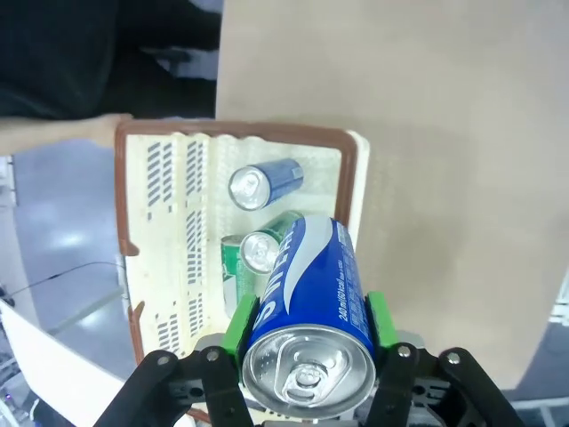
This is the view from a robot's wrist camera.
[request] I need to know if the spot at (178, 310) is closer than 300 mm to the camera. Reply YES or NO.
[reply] NO.
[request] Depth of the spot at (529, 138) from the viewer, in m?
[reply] Approx. 0.346 m.
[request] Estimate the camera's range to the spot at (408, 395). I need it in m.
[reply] Approx. 0.075 m.
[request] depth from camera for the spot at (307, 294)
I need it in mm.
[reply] Approx. 116 mm.
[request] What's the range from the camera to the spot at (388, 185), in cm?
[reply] Approx. 43.0 cm.
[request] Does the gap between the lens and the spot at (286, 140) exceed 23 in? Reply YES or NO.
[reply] NO.
